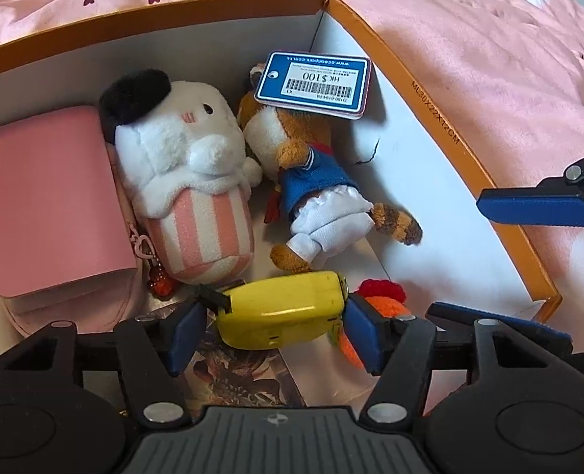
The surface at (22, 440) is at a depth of 4cm.
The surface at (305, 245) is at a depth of 20cm.
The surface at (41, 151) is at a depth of 16cm.
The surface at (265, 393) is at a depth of 18cm.
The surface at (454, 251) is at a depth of 19cm.
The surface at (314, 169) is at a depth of 20cm.
